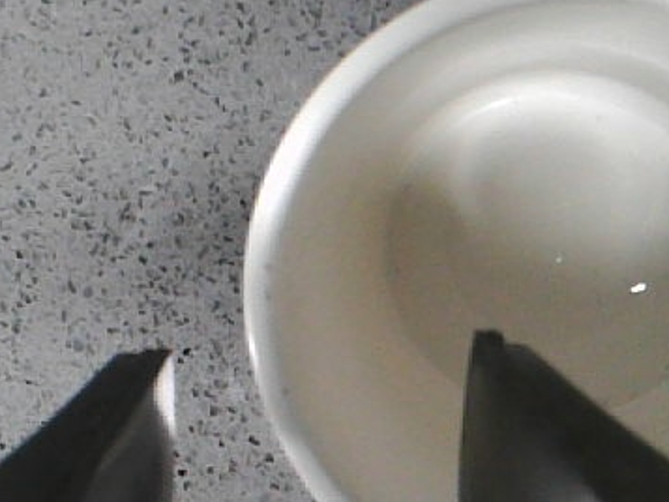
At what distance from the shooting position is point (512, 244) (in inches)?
8.25

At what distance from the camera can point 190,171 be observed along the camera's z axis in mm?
229

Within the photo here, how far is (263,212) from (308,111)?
0.017 meters

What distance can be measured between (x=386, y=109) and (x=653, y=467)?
0.084 m

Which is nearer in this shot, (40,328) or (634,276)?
(634,276)

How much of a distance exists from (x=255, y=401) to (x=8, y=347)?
0.067 meters

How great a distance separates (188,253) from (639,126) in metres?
0.111

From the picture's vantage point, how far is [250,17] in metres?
0.223

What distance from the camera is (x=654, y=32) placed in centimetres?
14.1

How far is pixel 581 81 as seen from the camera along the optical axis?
0.198m

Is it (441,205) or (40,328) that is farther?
(40,328)

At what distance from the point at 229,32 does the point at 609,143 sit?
0.309ft

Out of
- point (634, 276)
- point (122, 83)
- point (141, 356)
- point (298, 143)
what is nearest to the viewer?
point (141, 356)

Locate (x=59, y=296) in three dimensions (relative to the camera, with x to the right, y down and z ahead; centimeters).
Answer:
(-7.1, 1.2, 23.7)

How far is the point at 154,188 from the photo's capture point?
231mm

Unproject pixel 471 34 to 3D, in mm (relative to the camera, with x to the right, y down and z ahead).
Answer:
(20, -32, 135)

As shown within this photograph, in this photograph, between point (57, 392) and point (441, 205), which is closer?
point (441, 205)

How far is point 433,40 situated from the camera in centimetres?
13.1

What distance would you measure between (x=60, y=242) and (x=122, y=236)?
0.67 inches

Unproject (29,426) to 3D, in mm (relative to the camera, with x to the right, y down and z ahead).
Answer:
(-79, 45, 241)

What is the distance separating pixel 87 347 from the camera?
23.6 centimetres

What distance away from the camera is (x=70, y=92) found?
23.3 centimetres

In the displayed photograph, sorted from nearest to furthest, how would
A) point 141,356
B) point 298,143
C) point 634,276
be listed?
point 141,356, point 298,143, point 634,276
